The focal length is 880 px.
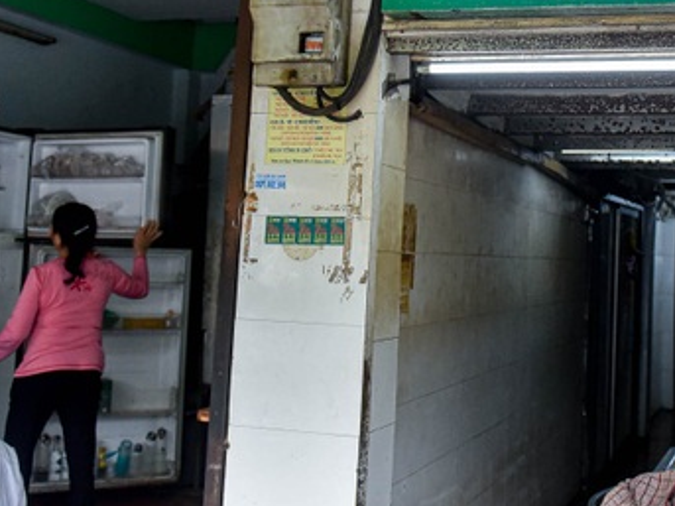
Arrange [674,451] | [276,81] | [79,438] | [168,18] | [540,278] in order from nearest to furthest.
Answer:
[276,81] < [674,451] < [79,438] < [540,278] < [168,18]

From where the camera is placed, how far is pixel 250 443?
3148mm

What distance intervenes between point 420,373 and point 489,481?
1.41 metres

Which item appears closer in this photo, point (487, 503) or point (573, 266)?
point (487, 503)

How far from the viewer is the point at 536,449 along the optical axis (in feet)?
19.3

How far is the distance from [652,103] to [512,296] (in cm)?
161

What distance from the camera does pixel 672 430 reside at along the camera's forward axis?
10.1 m

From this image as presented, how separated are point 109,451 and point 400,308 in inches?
137

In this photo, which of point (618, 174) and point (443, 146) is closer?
point (443, 146)

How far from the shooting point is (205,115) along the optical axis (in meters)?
7.09

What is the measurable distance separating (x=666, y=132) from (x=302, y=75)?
253cm

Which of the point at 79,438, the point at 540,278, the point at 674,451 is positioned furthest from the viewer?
the point at 540,278

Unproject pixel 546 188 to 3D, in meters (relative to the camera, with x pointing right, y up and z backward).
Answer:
(1.43, 0.44, -5.94)

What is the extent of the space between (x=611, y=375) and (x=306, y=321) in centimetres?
568

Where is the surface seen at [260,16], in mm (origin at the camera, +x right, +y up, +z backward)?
(-264, 817, -3045)

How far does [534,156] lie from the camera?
5.33 metres

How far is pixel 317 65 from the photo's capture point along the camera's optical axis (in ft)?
9.65

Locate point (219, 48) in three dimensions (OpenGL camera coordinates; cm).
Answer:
(-105, 183, -791)

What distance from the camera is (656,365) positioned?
11684 mm

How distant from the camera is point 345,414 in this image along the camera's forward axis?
304 centimetres

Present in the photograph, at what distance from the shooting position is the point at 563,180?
6.16 m

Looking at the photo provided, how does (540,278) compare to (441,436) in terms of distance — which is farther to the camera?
(540,278)

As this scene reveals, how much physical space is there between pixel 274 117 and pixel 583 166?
3.85 metres
